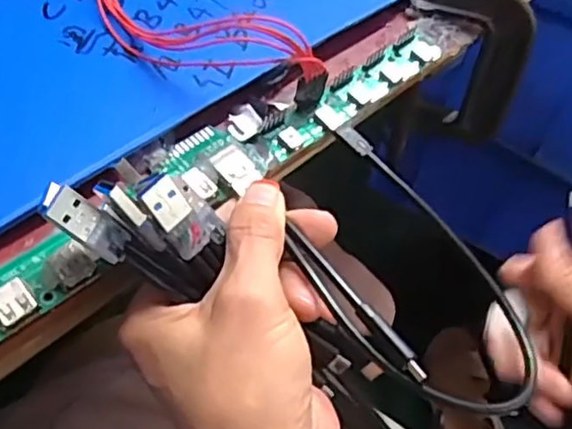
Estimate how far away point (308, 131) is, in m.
0.265
